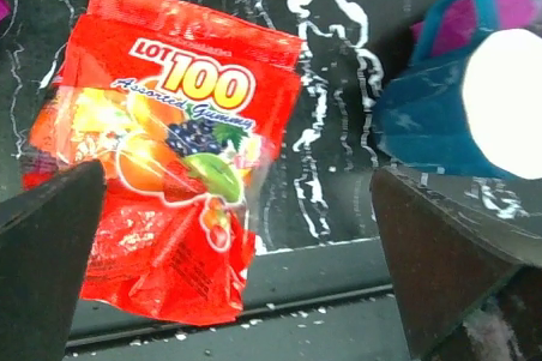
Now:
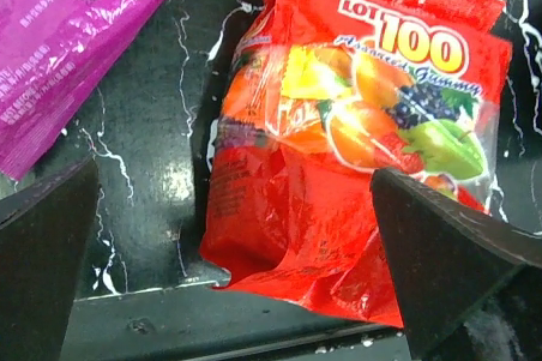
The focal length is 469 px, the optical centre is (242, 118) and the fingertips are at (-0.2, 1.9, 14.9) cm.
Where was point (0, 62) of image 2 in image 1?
out of view
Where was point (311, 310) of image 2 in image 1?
[120, 309]
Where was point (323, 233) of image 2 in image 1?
[98, 248]
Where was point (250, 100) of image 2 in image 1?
[48, 131]
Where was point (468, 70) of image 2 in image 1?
[248, 105]
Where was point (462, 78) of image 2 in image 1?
[239, 113]
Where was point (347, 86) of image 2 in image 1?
[131, 121]
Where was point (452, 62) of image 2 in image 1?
[235, 99]
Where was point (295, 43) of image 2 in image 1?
[82, 85]
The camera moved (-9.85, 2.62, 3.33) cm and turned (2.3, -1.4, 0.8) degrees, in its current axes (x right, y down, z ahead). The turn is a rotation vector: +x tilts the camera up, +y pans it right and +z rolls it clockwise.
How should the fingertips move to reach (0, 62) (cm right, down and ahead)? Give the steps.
In image 1: out of view, so can't triangulate
Estimated depth ≈ 17.0 cm
Right of the camera = (x − centre x) × depth ÷ focal length = (0 − 242) × 17.0 ÷ 469 = -8.8 cm
Down from the camera = (y − centre y) × depth ÷ focal length = (62 − 118) × 17.0 ÷ 469 = -2.0 cm
From the fingertips = (right, down, depth) − fingertips = (-8.8, -2.0, 17.0) − (-0.2, 1.9, 14.9) = (-8.6, -3.9, 2.1) cm
Is that point where the fingertips would close? no
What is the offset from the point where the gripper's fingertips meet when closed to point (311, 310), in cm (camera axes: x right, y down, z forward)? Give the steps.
In image 1: (120, 309)
Lens distortion: small
Corrected for the turn = (120, 309) rotated by (-2.3, 1.4, -0.8) degrees = (133, 332)
Shift in x = 133 − 311 = -178 px
Pixels from centre = 133 − 242 = -109 px
Depth = (focal length × move right − pixels from centre × move ahead) ÷ shift = (469 × (-9.85) − (-109) × 3.33) ÷ (-178) = (-4619.65 − (-362.97)) ÷ (-178) = -4256.68 ÷ (-178) = 23.9 cm
Right of the camera = (x − centre x) × depth ÷ focal length = (311 − 242) × 23.9 ÷ 469 = 3.5 cm
Down from the camera = (y − centre y) × depth ÷ focal length = (310 − 118) × 23.9 ÷ 469 = 9.8 cm
From the fingertips = (right, down, depth) − fingertips = (3.5, 9.8, 23.9) − (-0.2, 1.9, 14.9) = (3.7, 7.9, 9.0) cm
Is that point where the fingertips would close? no
